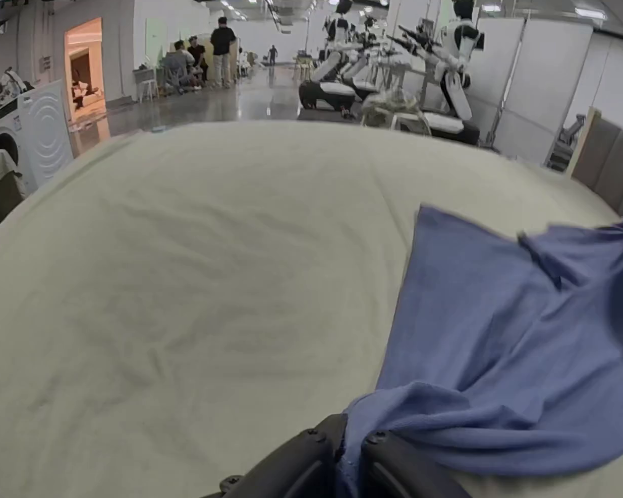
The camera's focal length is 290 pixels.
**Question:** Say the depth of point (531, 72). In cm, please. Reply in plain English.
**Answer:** Point (531, 72) has a depth from the camera of 213.6 cm.

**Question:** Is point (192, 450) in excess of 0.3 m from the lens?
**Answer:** No

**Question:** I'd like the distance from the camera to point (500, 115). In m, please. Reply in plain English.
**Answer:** Relative to the camera, point (500, 115) sits at a depth of 2.791 m.

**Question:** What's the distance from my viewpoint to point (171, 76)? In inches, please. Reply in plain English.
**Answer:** The camera is separated from point (171, 76) by 209.9 in.

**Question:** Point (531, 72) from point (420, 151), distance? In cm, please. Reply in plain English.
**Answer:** The actual distance between point (531, 72) and point (420, 151) is close to 300.0 cm.

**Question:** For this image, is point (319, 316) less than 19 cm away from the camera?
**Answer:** No

